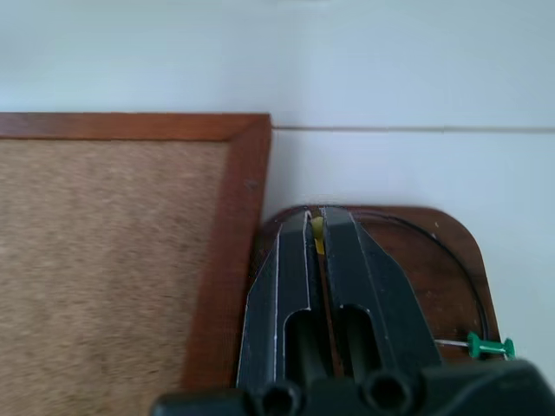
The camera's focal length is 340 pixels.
depth of pixel (x=162, y=128) relative to the reddish-brown tray at pixel (x=451, y=261), how much more
1: 0.016 m
2: 0.008 m
3: 0.031 m
3

Please report the distance between the lens and pixel (x=379, y=210).
1: 0.081 m
2: 0.141 m
3: 0.246 m
4: 0.428 m
2

Calculate the distance from pixel (x=99, y=288) to the reddish-brown tray at pixel (x=451, y=261).
1: 0.269 m
2: 0.134 m
2

What is the Euclidean distance between pixel (x=399, y=237) and pixel (x=438, y=207)? Measure in m.
0.023 m

What is the depth value of pixel (x=399, y=237)?
1: 0.478 m
2: 0.898 m
3: 0.254 m
4: 0.135 m
4

Kindly provide the distance between pixel (x=379, y=210) and pixel (x=23, y=328).
1: 0.282 m
2: 0.142 m
2

I need the actual distance from pixel (x=81, y=302) to pixel (x=162, y=128), not the on-screen one.
1: 0.083 m
2: 0.052 m
3: 0.033 m
4: 0.021 m
1

